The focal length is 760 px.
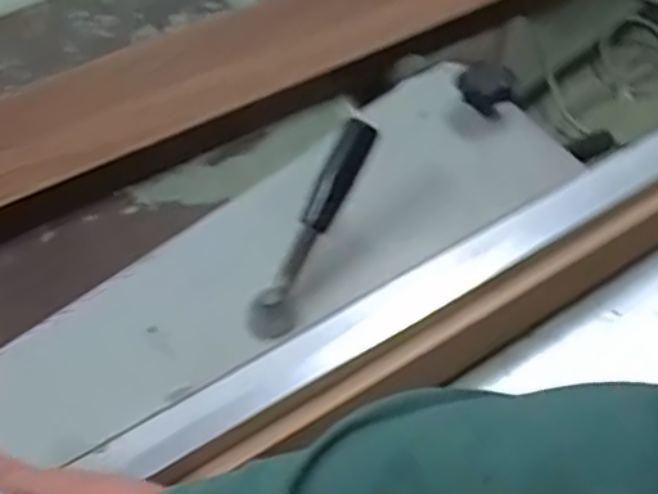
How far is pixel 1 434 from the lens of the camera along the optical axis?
1.529 ft

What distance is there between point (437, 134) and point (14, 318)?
0.358 m

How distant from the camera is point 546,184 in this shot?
596 millimetres

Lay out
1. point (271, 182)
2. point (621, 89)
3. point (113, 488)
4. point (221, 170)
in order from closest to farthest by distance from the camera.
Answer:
point (113, 488), point (271, 182), point (221, 170), point (621, 89)

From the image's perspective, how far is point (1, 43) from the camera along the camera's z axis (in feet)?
2.553

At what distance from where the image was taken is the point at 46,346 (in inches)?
19.88

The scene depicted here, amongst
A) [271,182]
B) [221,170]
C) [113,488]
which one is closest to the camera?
[113,488]

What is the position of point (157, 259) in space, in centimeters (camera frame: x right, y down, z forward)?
(-12.2, 0.9, 54.6)

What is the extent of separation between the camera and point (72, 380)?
0.487 meters

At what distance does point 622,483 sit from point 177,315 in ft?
1.145

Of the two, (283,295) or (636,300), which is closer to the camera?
(283,295)

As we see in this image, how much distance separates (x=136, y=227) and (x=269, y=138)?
14.2 cm

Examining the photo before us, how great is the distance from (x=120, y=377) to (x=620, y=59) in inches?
69.29

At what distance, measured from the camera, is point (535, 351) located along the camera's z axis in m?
0.556

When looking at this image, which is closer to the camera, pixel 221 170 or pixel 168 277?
pixel 168 277

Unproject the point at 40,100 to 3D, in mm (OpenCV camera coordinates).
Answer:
(-259, -131, 692)

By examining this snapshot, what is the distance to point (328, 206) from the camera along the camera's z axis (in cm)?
50.6

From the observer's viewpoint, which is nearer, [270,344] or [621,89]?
[270,344]

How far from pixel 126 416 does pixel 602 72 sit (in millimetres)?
1731

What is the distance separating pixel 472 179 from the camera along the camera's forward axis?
586 mm

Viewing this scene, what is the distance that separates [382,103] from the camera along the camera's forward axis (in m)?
0.612

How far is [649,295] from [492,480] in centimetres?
37.5

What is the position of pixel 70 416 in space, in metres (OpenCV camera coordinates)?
(-0.159, 0.104, 0.472)
